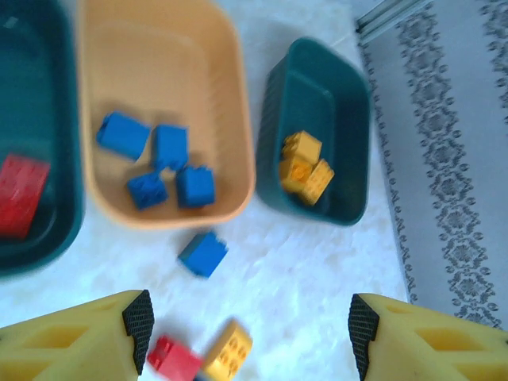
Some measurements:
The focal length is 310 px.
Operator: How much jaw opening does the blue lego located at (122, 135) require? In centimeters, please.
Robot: The estimated width of the blue lego located at (122, 135) is 4.2 cm.
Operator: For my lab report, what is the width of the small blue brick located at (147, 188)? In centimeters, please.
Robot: For the small blue brick located at (147, 188), the width is 3.4 cm.
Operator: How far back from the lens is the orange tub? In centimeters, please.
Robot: Looking through the camera, the orange tub is about 36.4 cm away.
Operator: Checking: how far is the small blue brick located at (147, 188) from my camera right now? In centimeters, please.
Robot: The range from the camera to the small blue brick located at (147, 188) is 31.5 cm.
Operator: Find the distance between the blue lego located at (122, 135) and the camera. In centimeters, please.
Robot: The image puts the blue lego located at (122, 135) at a depth of 29.8 cm.
